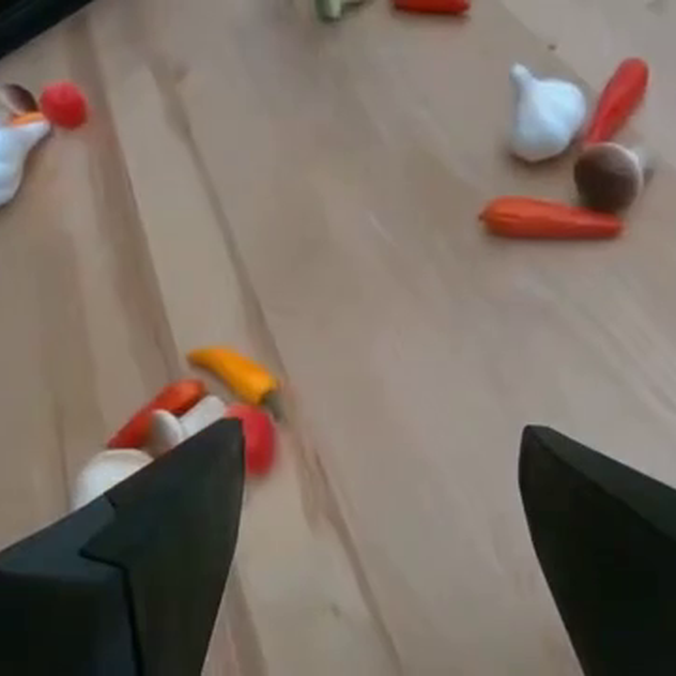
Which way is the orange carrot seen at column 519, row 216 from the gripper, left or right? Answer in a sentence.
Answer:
The orange carrot seen at column 519, row 216 is positioned to the gripper's right.
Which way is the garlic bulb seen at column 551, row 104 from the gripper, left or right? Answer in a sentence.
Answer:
The garlic bulb seen at column 551, row 104 is positioned to the gripper's right.
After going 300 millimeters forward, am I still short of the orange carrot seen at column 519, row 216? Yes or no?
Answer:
No
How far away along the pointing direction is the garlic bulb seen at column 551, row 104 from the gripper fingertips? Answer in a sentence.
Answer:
Counting only the direction the gripper points, the garlic bulb seen at column 551, row 104 is ahead of the jaw tips by 0.181 meters.
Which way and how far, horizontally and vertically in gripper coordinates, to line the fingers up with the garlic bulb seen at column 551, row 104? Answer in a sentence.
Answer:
The sideways and vertical offset from the gripper's axis to the garlic bulb seen at column 551, row 104 is 0.083 meters right and 0.059 meters up.
